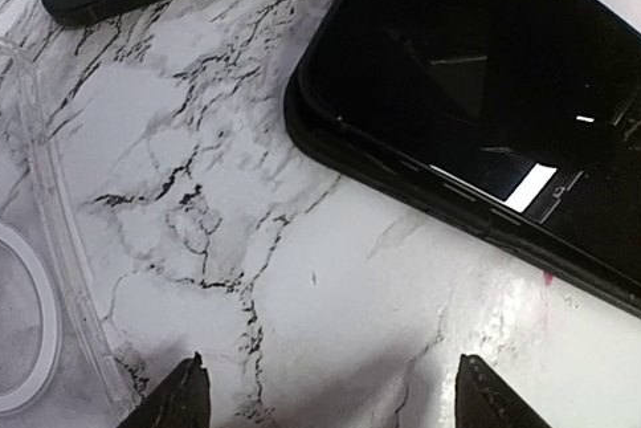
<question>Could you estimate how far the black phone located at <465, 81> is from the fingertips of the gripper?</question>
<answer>7.8 centimetres.</answer>
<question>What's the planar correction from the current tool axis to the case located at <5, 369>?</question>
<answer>8.8 centimetres left and 0.4 centimetres down.</answer>
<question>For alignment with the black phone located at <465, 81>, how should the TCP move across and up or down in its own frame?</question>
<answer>3.2 centimetres right and 5.9 centimetres up.</answer>
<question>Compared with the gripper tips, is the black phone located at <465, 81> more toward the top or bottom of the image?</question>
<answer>Top.</answer>
